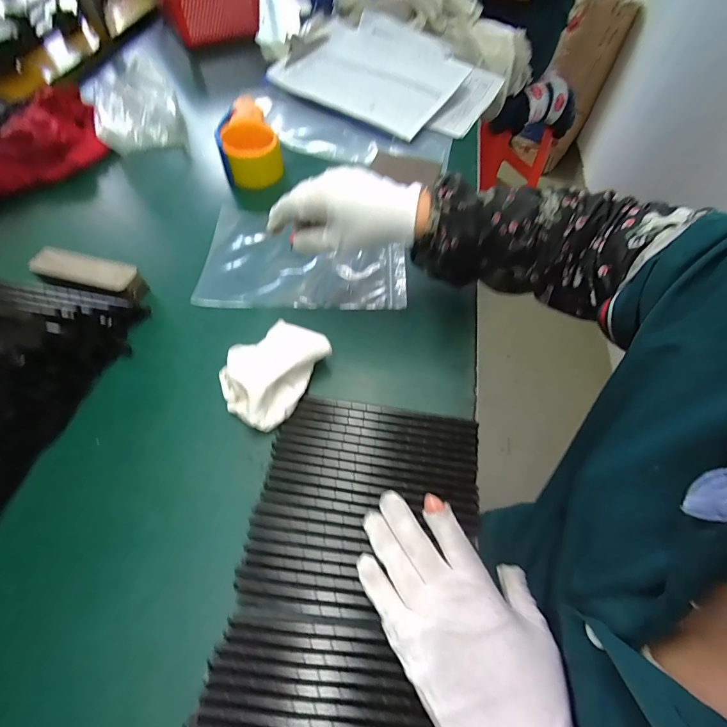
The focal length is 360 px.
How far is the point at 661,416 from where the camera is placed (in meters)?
0.21

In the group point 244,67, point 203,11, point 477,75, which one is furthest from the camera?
point 244,67

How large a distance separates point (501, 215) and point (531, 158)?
2.22 m

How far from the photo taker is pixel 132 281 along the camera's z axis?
0.39m

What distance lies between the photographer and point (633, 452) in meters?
0.21

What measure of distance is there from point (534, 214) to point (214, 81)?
0.94 meters

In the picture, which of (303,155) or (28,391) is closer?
(28,391)

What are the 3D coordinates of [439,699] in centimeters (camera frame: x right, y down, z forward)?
(4.4, 19.5, 20.6)

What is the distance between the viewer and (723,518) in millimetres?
156

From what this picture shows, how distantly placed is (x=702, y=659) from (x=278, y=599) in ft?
0.77

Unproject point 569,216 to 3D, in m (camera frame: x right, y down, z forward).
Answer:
(0.170, -0.122, 0.295)

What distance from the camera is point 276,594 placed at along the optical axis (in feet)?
0.83

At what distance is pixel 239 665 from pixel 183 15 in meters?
1.10

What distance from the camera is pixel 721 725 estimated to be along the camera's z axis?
13.9 centimetres

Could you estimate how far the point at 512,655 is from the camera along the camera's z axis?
212mm

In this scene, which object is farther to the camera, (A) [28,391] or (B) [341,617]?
(A) [28,391]

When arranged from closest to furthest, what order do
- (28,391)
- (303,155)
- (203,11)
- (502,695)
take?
(502,695) < (28,391) < (303,155) < (203,11)

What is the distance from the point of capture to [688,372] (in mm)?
203

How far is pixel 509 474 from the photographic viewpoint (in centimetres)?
109.1

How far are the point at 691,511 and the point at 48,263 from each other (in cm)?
56.8

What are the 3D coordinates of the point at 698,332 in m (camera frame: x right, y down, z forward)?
(0.195, -0.018, 0.207)

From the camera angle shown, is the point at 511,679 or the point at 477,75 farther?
the point at 477,75

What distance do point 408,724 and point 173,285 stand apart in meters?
0.74
